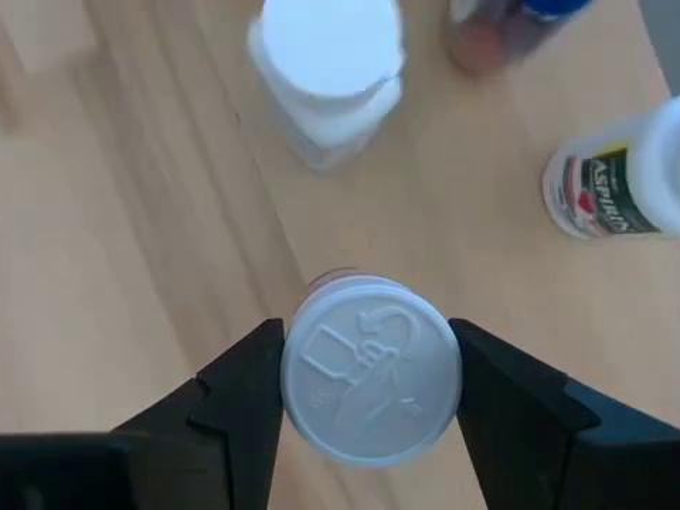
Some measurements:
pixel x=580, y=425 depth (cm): 6.1
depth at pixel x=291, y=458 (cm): 25.8
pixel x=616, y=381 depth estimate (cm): 22.7
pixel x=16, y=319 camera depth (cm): 24.1
